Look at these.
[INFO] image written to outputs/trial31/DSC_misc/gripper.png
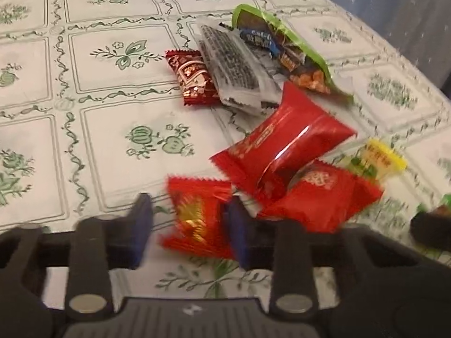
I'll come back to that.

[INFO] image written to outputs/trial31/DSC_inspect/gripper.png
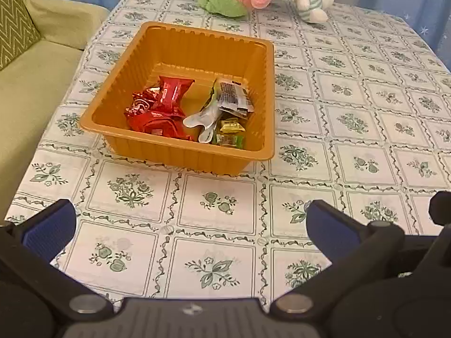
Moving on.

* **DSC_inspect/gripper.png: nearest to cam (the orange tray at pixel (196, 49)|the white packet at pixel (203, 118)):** The white packet.
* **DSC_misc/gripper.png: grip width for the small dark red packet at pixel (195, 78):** 2.1 centimetres.
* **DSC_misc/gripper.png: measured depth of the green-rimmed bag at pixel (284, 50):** 25.4 centimetres.
